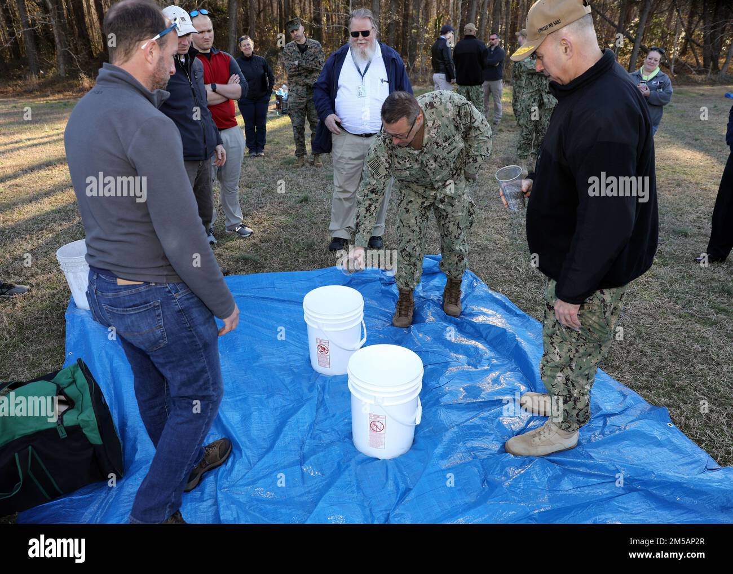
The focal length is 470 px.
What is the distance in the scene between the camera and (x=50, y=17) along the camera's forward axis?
18062mm

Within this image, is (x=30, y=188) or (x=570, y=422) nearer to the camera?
(x=570, y=422)

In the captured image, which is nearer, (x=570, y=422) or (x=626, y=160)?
(x=626, y=160)

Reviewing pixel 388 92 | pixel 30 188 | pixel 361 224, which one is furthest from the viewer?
pixel 30 188

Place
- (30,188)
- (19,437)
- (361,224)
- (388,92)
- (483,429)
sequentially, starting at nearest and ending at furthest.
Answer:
1. (19,437)
2. (483,429)
3. (361,224)
4. (388,92)
5. (30,188)

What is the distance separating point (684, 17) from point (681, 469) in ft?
81.2

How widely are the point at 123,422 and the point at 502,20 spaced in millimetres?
25765

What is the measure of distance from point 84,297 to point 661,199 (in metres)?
6.75

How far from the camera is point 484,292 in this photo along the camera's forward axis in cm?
393

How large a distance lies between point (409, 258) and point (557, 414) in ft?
4.96

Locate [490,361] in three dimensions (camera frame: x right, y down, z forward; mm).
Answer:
(814, 491, 3123)

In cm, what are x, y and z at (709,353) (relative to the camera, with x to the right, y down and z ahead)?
(236, 46, 327)

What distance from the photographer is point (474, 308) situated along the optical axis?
371cm

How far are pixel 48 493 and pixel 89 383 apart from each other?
1.64ft

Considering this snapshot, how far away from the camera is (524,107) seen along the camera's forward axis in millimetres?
6668

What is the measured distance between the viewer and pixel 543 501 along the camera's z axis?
7.01 ft

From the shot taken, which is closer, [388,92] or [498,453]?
[498,453]

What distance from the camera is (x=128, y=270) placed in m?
1.60

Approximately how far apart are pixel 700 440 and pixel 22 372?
4096mm

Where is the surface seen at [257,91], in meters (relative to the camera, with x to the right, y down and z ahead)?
(-1.81, -3.25, 7.87)

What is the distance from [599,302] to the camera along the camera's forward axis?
1.97 meters

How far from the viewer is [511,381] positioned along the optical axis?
2943 mm

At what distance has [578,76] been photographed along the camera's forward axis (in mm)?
1759
